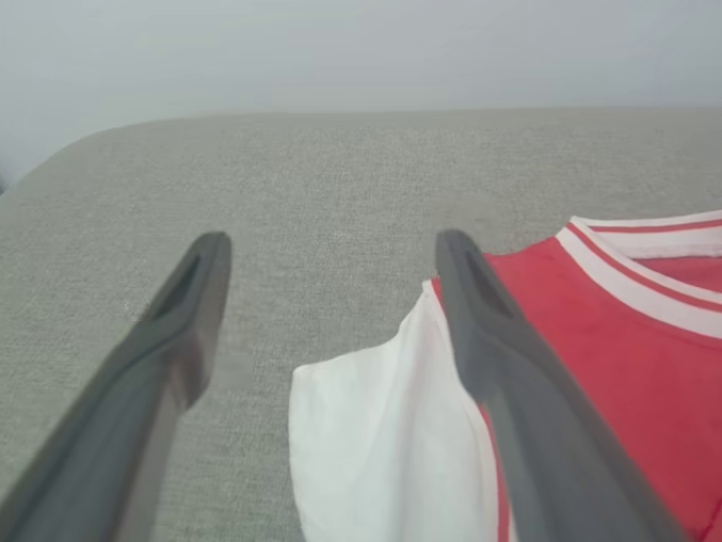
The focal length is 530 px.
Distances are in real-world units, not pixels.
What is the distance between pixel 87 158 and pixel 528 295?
39.7cm

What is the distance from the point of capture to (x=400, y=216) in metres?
0.321

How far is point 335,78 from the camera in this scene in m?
0.631

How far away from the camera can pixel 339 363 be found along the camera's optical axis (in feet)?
0.771

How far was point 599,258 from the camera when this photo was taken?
0.256 m

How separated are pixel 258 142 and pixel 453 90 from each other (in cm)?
29.9

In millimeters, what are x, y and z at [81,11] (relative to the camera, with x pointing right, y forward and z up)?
(-354, 612, 327)

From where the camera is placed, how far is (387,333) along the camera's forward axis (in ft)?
0.830

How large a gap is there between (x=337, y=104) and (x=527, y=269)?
0.461m

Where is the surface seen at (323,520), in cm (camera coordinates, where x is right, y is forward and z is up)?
(-1.4, 19.9, -9.0)

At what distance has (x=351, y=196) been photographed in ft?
1.123

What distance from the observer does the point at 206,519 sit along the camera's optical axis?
0.675 ft

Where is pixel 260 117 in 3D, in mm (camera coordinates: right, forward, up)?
(-97, 485, 147)

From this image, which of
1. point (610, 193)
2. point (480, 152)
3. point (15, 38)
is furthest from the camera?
point (15, 38)

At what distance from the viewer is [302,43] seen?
0.605 meters

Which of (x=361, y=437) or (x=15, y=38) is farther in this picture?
(x=15, y=38)

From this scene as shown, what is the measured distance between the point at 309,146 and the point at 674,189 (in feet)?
0.851

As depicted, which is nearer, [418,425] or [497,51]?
[418,425]

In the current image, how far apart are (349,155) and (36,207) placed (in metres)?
0.242

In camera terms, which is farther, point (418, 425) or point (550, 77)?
point (550, 77)

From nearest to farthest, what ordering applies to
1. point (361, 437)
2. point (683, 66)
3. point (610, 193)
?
1. point (361, 437)
2. point (610, 193)
3. point (683, 66)

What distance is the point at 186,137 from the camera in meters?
0.453

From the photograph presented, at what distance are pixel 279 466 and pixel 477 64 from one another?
52.8cm
